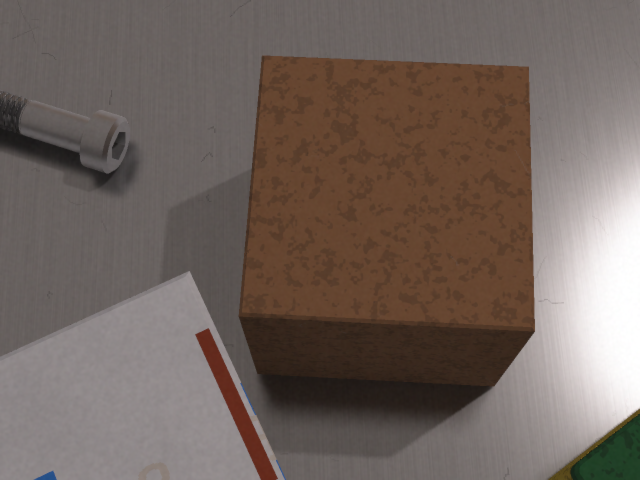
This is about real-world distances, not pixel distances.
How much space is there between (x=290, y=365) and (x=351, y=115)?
74 millimetres

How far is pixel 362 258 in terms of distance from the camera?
0.232 meters

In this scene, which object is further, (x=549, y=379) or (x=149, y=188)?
(x=149, y=188)

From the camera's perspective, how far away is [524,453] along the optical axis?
0.909ft

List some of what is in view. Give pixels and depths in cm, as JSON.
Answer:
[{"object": "box", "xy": [389, 221], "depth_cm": 23.6}]

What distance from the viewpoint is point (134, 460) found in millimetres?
112

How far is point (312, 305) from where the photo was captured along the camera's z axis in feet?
0.749

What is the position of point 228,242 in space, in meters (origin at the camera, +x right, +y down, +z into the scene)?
(-0.029, 0.001, 0.301)

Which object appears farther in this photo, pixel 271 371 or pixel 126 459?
pixel 271 371

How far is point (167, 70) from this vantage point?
32.3cm

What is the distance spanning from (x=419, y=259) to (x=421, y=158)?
27 mm

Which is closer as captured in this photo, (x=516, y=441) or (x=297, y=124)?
(x=297, y=124)

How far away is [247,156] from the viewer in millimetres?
312

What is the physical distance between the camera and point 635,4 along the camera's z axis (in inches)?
13.00

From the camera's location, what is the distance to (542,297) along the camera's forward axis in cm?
29.4

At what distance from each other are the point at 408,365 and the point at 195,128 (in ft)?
0.357

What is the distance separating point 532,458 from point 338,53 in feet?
0.476

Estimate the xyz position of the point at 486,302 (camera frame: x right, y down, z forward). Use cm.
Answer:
(3.9, 1.5, 22.8)
